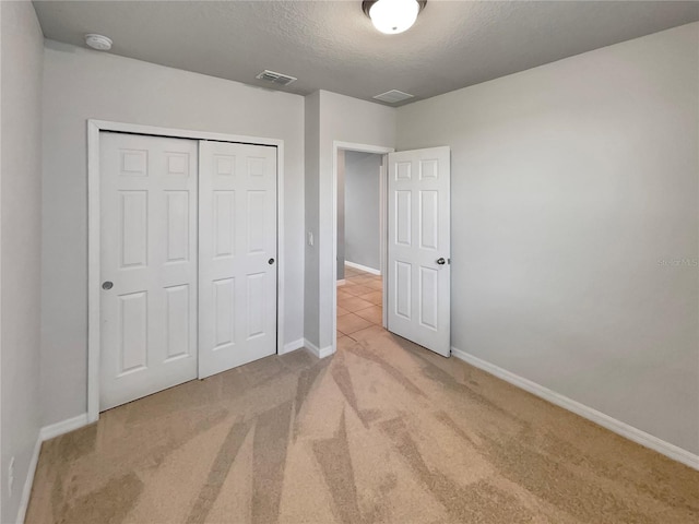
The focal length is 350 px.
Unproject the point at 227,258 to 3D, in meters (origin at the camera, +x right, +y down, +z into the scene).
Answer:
(-1.02, -0.03, 2.94)

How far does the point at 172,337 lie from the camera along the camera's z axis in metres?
2.72

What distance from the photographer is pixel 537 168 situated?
8.47 feet

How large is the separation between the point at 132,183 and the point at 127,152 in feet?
0.69

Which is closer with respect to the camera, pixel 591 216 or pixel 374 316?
pixel 591 216

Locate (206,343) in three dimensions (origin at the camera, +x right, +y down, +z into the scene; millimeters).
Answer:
(-1170, 668, 2885)

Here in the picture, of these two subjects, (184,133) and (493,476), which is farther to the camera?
(184,133)

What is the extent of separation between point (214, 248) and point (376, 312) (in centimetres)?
242

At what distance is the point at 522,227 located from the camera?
2.72 metres

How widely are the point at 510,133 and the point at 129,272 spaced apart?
300 centimetres

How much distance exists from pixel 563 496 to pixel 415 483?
0.73 meters

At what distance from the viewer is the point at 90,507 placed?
5.53 ft

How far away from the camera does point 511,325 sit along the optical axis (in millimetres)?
2855

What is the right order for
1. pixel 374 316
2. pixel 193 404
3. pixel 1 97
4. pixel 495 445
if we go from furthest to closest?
1. pixel 374 316
2. pixel 193 404
3. pixel 495 445
4. pixel 1 97

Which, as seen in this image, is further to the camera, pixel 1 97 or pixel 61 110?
pixel 61 110

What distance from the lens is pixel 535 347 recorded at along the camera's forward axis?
270 centimetres

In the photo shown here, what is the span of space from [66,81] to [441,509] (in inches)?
125

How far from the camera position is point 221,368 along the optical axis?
298 cm

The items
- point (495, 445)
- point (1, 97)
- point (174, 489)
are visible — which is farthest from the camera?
point (495, 445)

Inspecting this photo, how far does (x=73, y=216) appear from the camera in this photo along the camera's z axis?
2.21 meters

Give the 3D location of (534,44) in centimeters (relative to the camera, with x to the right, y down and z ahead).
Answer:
(114, -134, 216)

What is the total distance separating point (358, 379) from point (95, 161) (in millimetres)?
2430

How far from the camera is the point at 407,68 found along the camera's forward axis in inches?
100
